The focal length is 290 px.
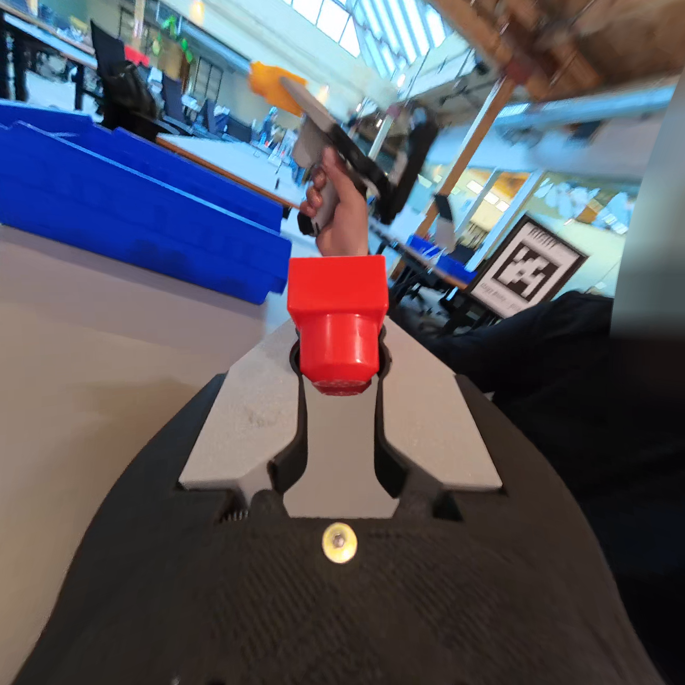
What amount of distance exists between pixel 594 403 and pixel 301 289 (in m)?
0.422

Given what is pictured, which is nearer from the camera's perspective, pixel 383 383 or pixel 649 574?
pixel 383 383

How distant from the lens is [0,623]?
0.106 m

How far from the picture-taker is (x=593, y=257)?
367.7 cm

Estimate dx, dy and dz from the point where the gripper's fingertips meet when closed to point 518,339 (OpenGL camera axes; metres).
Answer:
(0.273, -0.009, -0.291)

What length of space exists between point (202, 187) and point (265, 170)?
7.067ft

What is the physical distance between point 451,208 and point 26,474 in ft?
8.728

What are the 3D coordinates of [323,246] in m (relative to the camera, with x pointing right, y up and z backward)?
(-0.025, 0.128, -0.383)

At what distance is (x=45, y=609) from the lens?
113 mm

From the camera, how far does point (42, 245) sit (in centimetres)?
28.8

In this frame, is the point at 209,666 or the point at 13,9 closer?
the point at 209,666

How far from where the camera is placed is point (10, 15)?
8.938 ft

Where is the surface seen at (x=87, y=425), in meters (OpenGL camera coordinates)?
(-0.153, -0.050, -0.173)

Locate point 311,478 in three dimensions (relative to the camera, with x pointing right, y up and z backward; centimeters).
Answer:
(-2.3, -10.1, -21.3)

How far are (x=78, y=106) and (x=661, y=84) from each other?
6.237 m

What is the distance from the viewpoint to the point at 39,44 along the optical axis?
9.005 ft

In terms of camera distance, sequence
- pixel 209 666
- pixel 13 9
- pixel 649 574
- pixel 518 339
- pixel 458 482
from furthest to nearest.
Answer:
1. pixel 13 9
2. pixel 518 339
3. pixel 649 574
4. pixel 458 482
5. pixel 209 666

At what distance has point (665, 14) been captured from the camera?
2.507 metres

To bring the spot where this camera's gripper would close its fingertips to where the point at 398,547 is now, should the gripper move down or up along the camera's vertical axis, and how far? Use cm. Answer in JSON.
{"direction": "down", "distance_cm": 4.9}

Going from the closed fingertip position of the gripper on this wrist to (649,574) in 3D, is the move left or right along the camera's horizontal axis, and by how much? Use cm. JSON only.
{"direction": "right", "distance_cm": 28.8}

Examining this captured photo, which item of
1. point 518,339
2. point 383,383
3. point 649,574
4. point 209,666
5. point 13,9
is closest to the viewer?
point 209,666

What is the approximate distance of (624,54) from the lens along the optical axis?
119.48 inches

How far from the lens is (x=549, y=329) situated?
0.421 metres

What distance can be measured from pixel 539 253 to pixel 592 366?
715 millimetres

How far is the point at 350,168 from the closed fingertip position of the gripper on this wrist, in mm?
268

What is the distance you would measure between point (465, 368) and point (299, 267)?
1.451 feet

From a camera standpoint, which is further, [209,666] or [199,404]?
[199,404]
